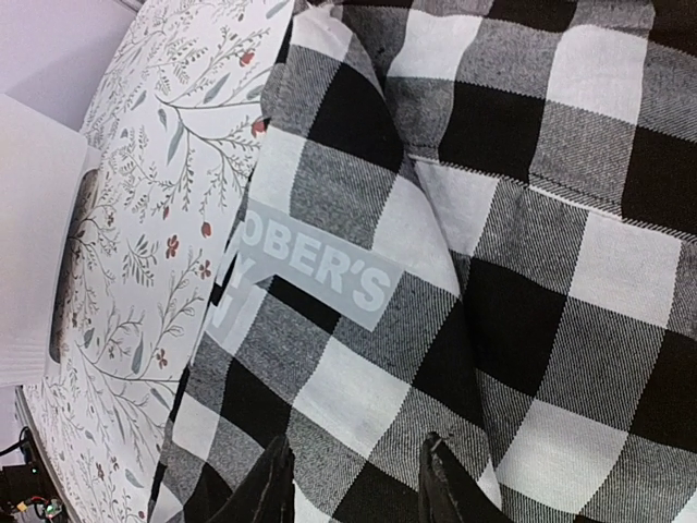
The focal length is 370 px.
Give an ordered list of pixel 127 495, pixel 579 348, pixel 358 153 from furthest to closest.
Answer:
pixel 127 495 → pixel 358 153 → pixel 579 348

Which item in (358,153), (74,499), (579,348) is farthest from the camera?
(74,499)

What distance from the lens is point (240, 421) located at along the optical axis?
16.1 centimetres

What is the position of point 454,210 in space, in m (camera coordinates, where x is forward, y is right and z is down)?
(0.144, 0.042, -0.019)

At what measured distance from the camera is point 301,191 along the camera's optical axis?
0.15 m

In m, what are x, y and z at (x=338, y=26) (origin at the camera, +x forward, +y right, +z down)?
(0.150, -0.006, -0.108)

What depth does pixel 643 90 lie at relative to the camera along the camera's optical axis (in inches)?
4.12

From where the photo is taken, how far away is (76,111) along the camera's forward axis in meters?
0.46

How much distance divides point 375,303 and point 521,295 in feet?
0.18

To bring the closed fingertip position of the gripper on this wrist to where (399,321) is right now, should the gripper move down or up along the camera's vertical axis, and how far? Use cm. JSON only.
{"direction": "up", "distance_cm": 3.0}

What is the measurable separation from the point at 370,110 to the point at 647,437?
0.17 meters

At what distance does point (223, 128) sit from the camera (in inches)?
9.37

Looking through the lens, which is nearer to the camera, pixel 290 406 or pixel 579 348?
pixel 579 348

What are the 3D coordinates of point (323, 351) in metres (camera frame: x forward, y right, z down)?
(0.145, -0.011, 0.037)

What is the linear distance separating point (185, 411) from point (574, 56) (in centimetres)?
25.1

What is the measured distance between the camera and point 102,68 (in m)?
0.47

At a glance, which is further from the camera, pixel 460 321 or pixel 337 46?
pixel 337 46

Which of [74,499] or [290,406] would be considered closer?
[290,406]

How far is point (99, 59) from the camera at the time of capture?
1.510 feet

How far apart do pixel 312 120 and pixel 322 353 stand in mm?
96

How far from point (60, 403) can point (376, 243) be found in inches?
17.63

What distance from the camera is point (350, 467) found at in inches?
5.09

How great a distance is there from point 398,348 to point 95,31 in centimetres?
67.7

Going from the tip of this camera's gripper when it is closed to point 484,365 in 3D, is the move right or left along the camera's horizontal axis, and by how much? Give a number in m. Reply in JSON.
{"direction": "right", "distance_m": 0.048}

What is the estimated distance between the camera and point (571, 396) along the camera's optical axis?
112 mm

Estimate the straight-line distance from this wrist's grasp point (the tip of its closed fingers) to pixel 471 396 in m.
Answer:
0.05

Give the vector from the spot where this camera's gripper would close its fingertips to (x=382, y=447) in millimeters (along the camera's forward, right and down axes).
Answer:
(32, 11, 17)
